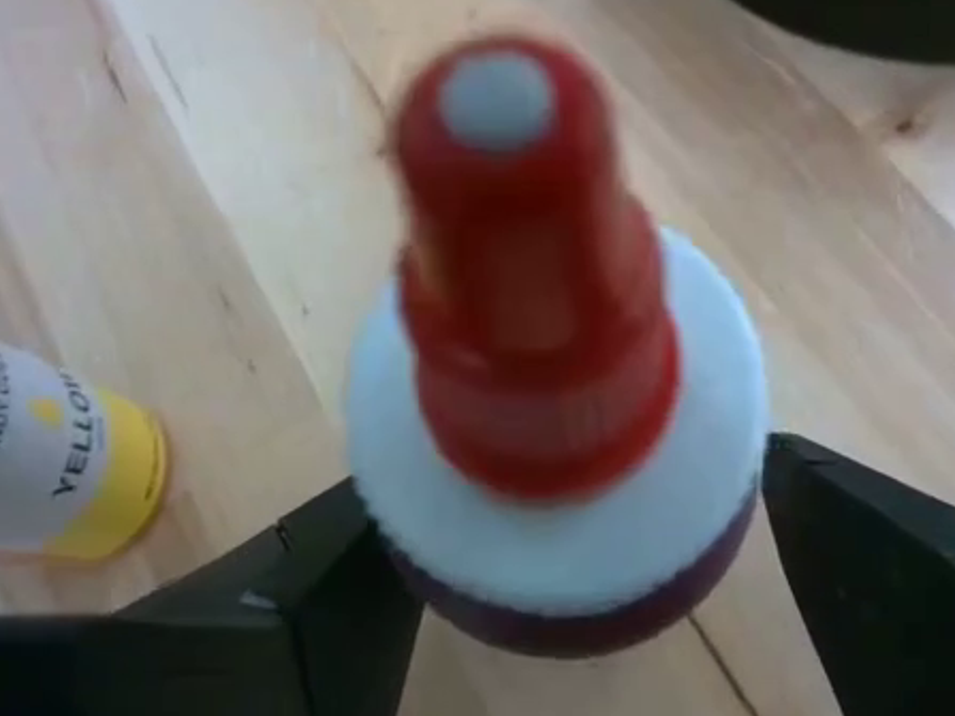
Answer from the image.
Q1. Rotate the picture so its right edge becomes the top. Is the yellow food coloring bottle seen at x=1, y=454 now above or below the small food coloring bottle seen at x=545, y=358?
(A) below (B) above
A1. A

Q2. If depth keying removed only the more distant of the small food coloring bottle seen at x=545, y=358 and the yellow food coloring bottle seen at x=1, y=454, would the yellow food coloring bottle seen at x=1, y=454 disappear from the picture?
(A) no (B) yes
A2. B

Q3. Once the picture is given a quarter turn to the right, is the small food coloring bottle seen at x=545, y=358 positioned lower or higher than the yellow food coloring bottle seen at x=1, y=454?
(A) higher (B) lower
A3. B

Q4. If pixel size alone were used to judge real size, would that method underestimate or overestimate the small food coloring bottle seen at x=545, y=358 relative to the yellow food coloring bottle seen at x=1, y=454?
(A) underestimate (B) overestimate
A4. B

